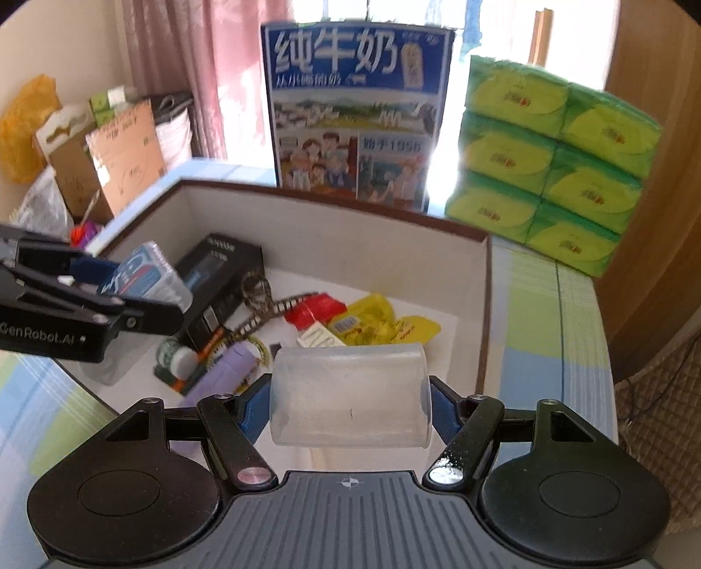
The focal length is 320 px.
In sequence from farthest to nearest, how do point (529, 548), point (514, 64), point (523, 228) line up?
point (523, 228)
point (514, 64)
point (529, 548)

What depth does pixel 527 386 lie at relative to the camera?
0.935 feet

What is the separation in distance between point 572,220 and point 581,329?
0.143 meters

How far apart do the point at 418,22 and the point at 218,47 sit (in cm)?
118.8

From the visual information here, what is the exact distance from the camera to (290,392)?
12.4 centimetres

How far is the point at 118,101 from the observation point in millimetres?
854

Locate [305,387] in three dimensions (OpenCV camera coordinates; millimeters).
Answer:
(-18, 34, 124)

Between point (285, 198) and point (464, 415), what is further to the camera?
point (285, 198)

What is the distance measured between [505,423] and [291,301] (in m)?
0.271

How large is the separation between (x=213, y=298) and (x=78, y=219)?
104.0 cm

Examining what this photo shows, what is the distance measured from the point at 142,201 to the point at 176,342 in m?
0.319

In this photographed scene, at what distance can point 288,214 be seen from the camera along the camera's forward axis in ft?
1.022

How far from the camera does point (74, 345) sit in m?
0.090

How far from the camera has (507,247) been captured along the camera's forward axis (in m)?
0.421

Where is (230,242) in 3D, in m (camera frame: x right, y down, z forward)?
(-0.135, -0.066, 0.348)

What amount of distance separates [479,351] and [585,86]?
1.142 feet

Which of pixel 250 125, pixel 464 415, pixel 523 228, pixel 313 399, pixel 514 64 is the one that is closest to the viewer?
pixel 464 415

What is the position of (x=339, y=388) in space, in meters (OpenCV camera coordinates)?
(-0.004, 0.034, 0.123)

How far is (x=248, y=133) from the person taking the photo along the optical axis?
1394 millimetres

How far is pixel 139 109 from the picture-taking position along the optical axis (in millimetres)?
879

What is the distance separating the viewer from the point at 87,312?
10.0cm

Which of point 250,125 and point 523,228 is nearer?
point 523,228

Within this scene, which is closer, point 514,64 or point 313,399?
point 313,399
